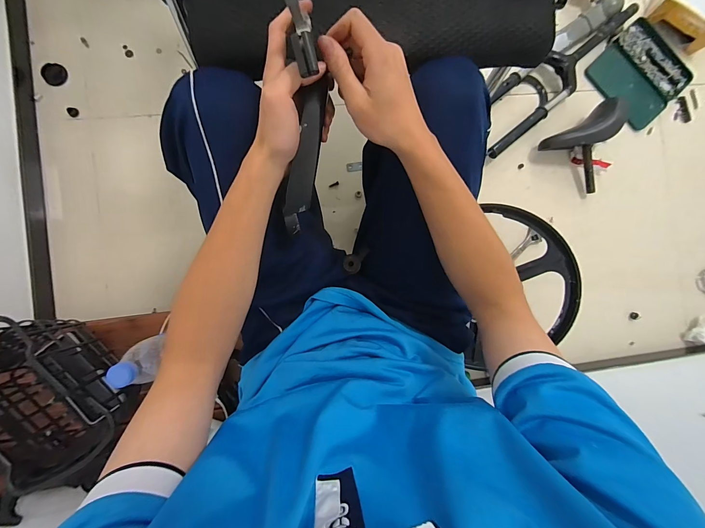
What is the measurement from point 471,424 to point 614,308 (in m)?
0.926

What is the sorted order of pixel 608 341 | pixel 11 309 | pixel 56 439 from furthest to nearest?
pixel 608 341
pixel 11 309
pixel 56 439

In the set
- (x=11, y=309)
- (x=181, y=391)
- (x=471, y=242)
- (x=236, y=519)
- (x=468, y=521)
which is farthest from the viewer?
(x=11, y=309)

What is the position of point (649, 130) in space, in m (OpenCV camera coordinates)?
(0.878, -0.394, 0.907)

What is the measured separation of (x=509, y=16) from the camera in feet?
1.294

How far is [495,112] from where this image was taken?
876 mm

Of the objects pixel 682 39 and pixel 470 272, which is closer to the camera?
pixel 470 272

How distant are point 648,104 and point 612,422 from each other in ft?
3.691

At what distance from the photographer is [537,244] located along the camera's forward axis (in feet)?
2.830

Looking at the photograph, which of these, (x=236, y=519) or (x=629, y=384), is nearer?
(x=236, y=519)

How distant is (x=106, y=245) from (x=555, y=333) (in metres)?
1.121

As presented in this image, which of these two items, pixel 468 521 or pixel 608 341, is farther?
pixel 608 341

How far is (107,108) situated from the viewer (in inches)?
30.97

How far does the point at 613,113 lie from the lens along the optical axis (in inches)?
31.09

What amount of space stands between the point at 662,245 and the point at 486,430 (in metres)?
1.047

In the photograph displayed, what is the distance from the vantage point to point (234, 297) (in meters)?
0.324

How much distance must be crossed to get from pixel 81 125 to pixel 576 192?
134.2cm

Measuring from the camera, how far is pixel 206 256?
310 millimetres

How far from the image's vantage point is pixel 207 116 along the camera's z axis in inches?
14.23

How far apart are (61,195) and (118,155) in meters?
0.166

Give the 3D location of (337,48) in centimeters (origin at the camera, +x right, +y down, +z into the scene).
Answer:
(-1.4, -19.3, 27.5)

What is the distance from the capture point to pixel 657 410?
0.841m

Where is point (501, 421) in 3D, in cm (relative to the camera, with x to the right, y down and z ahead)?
(12.2, 12.9, 25.2)
